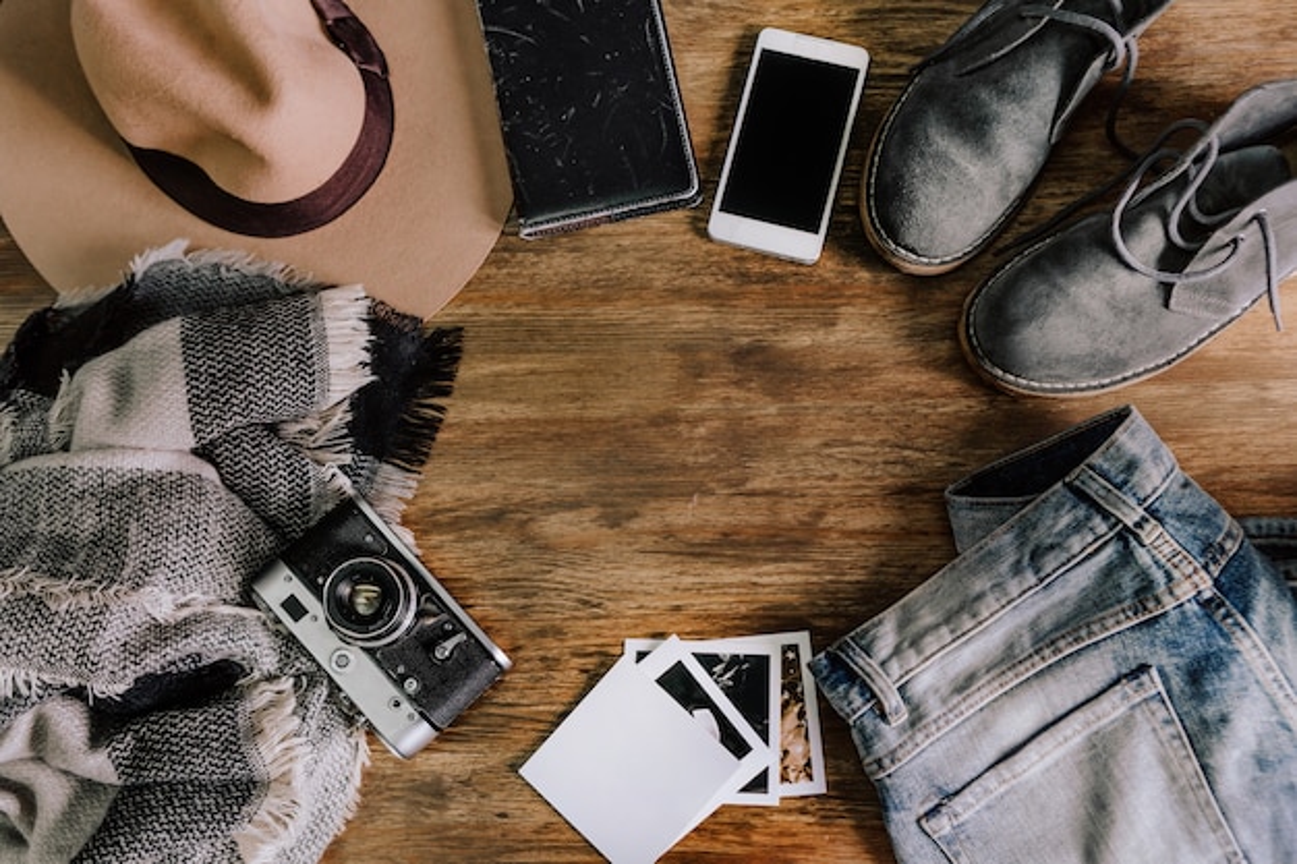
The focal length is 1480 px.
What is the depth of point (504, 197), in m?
0.865
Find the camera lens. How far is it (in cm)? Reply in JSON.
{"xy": [369, 601], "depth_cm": 82.4}
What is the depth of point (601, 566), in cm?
85.8
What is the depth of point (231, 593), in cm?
83.2
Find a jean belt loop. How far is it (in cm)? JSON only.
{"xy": [873, 680], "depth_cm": 80.3}
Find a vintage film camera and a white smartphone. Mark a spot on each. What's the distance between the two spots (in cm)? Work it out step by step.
Vintage film camera: pixel (380, 626), depth ≈ 81.2 cm
White smartphone: pixel (788, 146), depth ≈ 85.6 cm
Difference in the image plane ≈ 35.6 cm
Depth difference = 85.6 - 81.2 = 4.4 cm
Distance = √(difference in the image plane² + depth difference²) = √(35.6² + 4.4²) = 35.9 cm
